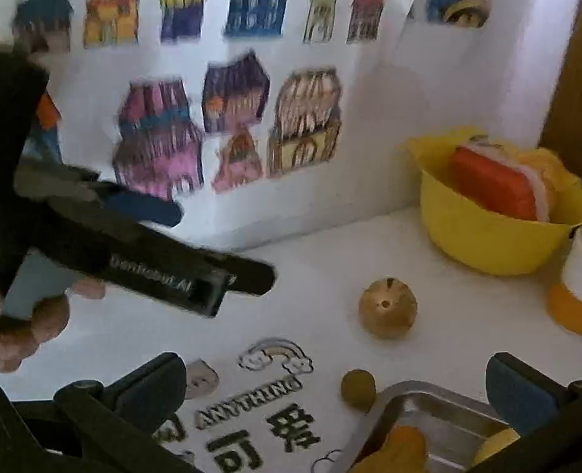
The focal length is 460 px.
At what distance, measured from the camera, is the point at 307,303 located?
42.2 centimetres

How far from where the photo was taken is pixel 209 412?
317mm

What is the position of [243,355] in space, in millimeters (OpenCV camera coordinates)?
(-39, 95, 366)

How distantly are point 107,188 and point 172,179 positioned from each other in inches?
4.27

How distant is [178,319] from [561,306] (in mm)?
363

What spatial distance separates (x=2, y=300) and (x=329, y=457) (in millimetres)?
230

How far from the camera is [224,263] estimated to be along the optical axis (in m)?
0.214

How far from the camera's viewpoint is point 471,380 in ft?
1.162

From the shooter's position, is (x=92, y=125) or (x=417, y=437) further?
(x=92, y=125)

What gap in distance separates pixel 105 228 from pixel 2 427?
12.1cm

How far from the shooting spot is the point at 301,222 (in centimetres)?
49.5

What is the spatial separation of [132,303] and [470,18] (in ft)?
1.512

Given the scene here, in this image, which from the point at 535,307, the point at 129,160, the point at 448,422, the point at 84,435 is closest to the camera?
the point at 84,435

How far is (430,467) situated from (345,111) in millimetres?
327

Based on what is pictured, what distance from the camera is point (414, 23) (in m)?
0.424

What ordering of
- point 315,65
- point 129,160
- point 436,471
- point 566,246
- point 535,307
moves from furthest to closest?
point 566,246
point 535,307
point 315,65
point 129,160
point 436,471

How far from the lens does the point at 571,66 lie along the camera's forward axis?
1.501 feet

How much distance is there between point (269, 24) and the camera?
346 mm

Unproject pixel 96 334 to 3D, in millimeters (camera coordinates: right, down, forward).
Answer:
(-167, 81, 364)

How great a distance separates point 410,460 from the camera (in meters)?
0.251

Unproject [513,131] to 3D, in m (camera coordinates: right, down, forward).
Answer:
(0.299, -0.145, 0.567)

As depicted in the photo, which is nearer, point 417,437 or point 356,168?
point 417,437
